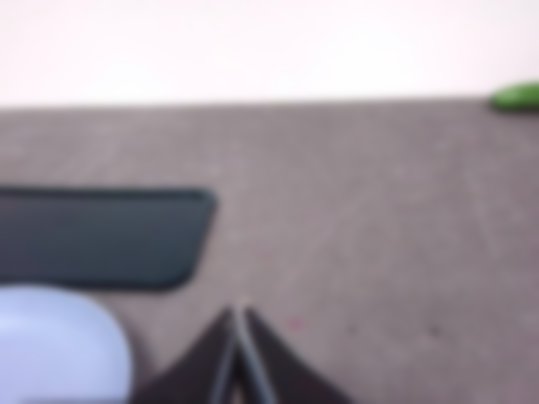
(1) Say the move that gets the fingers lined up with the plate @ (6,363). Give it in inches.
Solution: 5.9 inches to the left and 4.3 inches down
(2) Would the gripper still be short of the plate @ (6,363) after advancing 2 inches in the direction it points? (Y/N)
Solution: Y
